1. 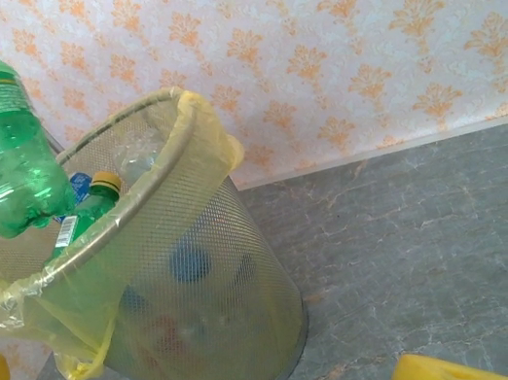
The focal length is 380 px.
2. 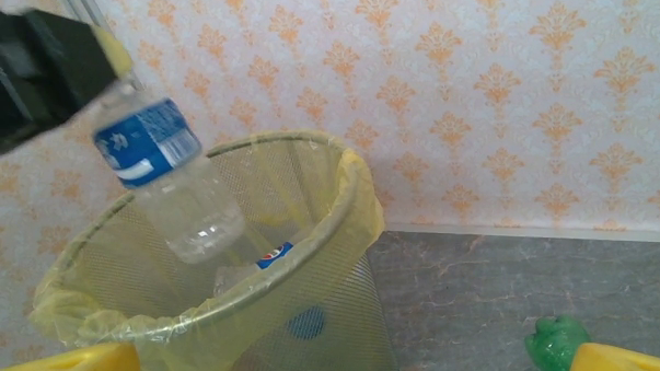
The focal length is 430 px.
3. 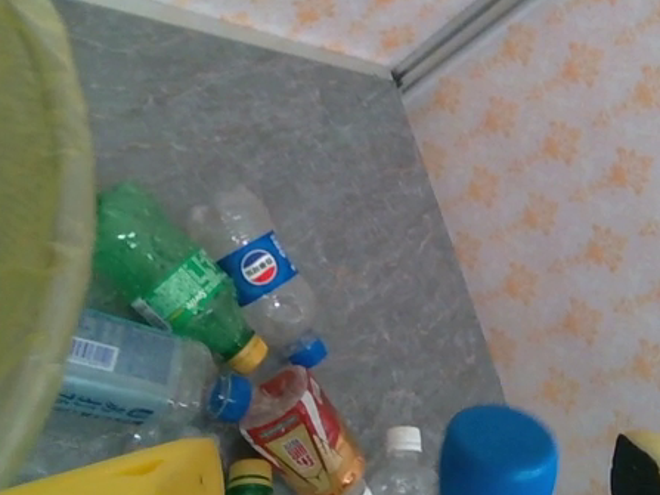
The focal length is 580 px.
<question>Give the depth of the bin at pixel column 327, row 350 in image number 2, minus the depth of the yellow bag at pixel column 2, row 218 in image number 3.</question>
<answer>18.8 cm.</answer>
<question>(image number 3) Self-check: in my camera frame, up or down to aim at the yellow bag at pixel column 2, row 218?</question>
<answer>Up.</answer>
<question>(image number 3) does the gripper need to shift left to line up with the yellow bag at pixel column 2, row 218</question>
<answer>Yes.</answer>
